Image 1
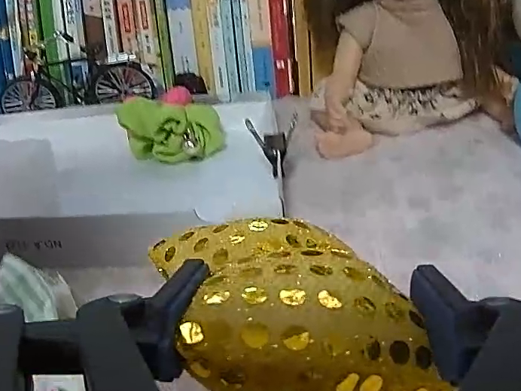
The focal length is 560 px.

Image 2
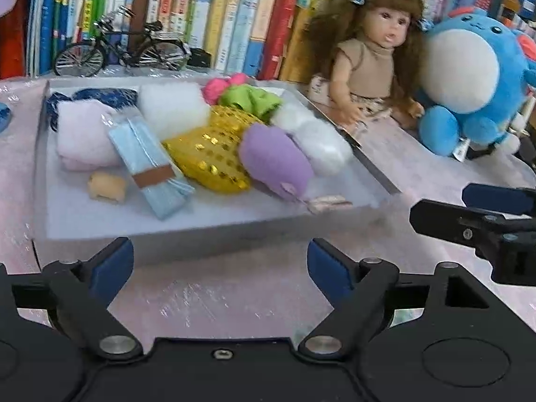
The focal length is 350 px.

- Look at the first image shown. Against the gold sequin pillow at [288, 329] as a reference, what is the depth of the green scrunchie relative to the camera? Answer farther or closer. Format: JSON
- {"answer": "farther"}
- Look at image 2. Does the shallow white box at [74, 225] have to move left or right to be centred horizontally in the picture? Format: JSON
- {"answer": "right"}
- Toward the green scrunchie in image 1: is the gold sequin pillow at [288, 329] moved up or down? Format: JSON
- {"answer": "up"}
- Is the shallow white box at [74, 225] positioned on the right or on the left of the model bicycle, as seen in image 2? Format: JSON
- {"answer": "left"}
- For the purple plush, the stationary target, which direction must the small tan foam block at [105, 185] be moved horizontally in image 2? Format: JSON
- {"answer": "right"}
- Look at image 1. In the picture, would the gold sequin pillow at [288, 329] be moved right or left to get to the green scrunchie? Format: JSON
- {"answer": "left"}
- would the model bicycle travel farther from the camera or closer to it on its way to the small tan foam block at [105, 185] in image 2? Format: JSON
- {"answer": "closer"}
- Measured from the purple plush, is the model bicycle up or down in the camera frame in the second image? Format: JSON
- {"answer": "up"}
